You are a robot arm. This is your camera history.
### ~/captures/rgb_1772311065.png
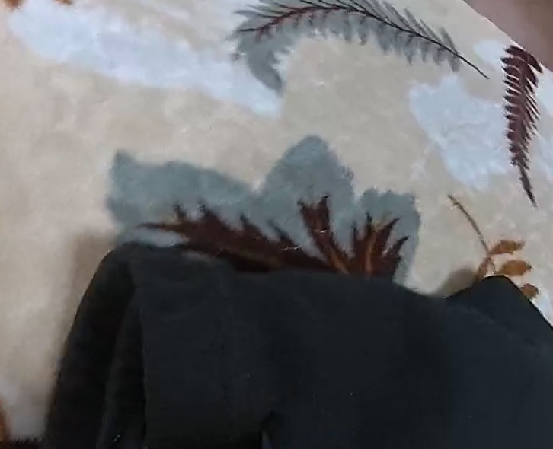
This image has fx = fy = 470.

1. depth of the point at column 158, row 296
Roughly 11.7 centimetres from the viewpoint.
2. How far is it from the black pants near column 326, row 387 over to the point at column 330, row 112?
Best guess: 14.0 centimetres.
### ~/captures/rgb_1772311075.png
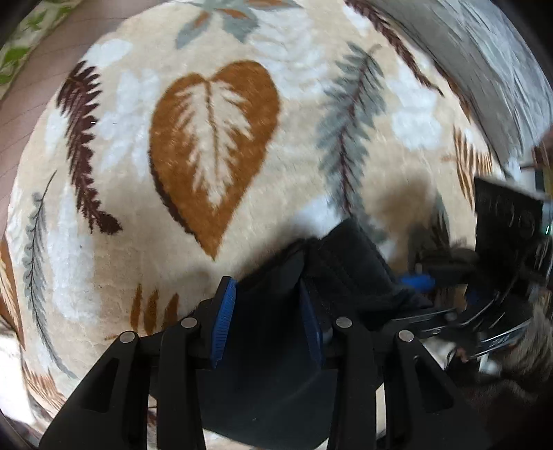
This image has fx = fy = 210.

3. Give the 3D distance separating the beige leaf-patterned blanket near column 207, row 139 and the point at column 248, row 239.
It's about 8.4 centimetres.
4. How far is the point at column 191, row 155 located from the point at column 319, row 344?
Roughly 14.9 centimetres.
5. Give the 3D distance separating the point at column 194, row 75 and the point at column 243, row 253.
About 16.2 centimetres, straight-line.
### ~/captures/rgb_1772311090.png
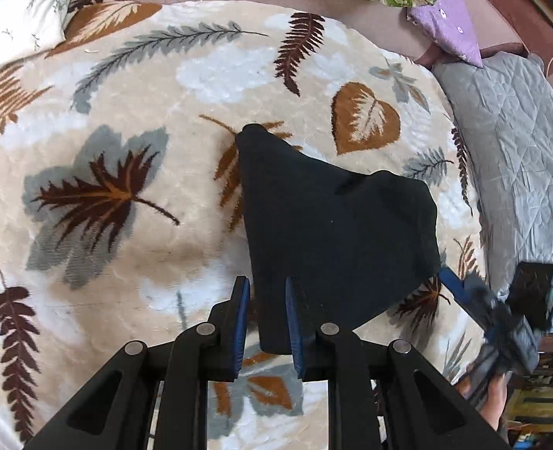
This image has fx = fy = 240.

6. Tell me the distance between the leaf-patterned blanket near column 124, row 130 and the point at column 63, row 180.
7.2 centimetres
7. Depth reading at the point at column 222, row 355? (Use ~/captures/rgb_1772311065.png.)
It's 11.2 centimetres away.
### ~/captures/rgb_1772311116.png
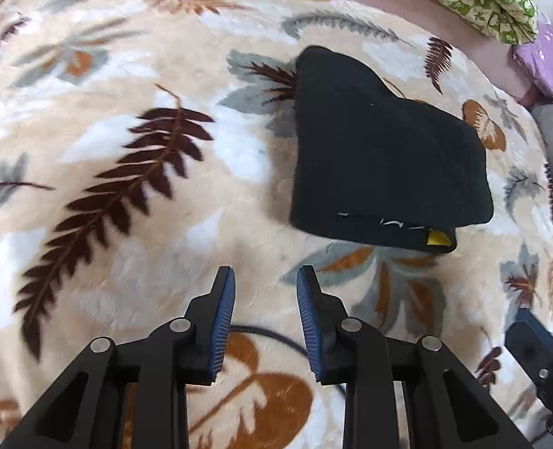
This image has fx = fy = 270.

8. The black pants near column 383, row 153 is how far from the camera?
The black pants near column 383, row 153 sits about 16.2 centimetres away.
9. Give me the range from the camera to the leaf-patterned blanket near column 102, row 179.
That's 15.9 centimetres.
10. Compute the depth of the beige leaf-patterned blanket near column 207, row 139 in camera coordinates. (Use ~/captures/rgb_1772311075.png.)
Its depth is about 15.1 centimetres.
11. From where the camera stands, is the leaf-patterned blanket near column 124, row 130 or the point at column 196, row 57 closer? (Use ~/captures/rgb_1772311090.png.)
The leaf-patterned blanket near column 124, row 130, it seems.
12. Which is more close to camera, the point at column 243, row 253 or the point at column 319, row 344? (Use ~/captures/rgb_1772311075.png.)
That would be the point at column 319, row 344.
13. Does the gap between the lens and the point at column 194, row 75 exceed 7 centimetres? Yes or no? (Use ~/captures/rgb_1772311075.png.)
yes
